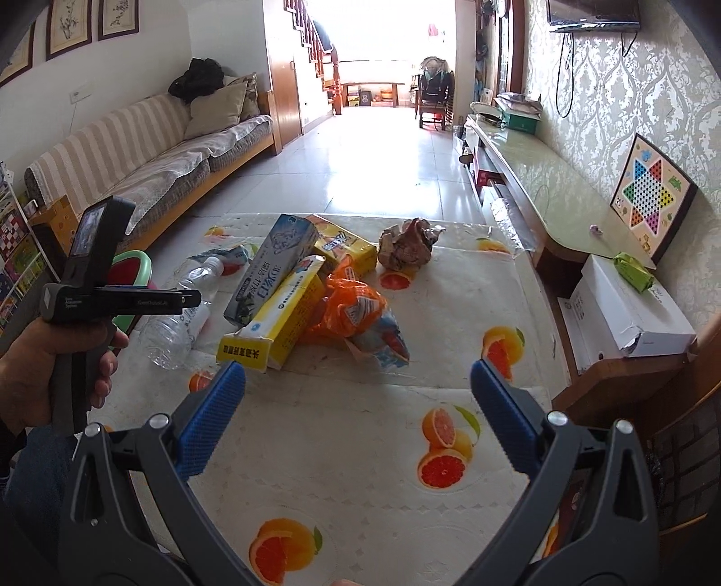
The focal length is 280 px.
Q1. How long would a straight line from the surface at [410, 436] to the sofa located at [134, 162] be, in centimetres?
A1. 198.9 cm

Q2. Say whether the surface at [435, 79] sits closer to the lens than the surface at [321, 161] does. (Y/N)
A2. N

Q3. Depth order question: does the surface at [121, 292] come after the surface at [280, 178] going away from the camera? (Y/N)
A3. N

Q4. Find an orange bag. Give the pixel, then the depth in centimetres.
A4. [355, 307], 23.4 cm

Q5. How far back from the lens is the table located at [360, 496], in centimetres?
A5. 17.4 cm

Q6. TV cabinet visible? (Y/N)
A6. Y

